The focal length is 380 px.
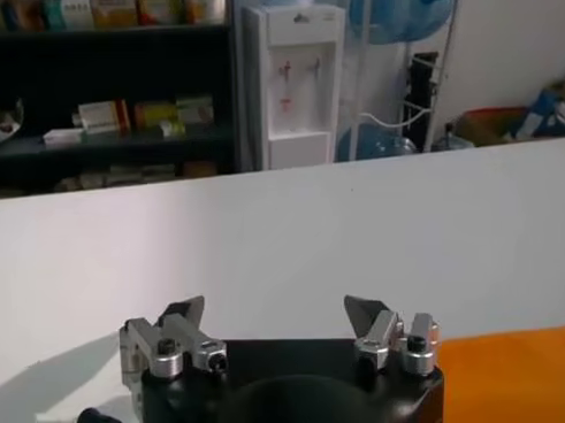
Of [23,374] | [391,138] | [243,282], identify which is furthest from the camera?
[391,138]

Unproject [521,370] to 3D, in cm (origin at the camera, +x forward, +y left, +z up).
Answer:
(23.3, -14.3, -9.5)

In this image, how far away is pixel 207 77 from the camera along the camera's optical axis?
1.530 metres

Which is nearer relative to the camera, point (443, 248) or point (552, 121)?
point (443, 248)

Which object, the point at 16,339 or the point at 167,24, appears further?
the point at 167,24

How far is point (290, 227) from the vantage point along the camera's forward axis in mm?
354

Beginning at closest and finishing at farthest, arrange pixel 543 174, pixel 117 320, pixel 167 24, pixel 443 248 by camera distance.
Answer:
1. pixel 117 320
2. pixel 443 248
3. pixel 543 174
4. pixel 167 24

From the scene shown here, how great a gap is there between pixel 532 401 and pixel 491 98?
6.825 feet

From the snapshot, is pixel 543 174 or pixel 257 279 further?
pixel 543 174

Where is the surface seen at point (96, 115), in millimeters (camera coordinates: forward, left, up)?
(1426, 722, 372)

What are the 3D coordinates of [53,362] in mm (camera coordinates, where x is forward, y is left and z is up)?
(228, 145, -96)

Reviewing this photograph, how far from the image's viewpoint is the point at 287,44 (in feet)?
3.994

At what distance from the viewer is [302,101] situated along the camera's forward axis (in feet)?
4.520

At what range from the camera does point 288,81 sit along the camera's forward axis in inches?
51.47

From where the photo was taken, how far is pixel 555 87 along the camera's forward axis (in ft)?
6.459

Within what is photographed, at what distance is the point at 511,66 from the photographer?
1.895m

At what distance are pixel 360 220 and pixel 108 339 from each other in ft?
0.781

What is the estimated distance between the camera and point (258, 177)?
434 millimetres

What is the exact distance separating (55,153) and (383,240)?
1.352m

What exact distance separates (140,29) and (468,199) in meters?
1.195

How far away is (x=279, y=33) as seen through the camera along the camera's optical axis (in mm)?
1194

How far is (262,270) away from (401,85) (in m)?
1.693

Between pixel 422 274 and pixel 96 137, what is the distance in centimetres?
140.7
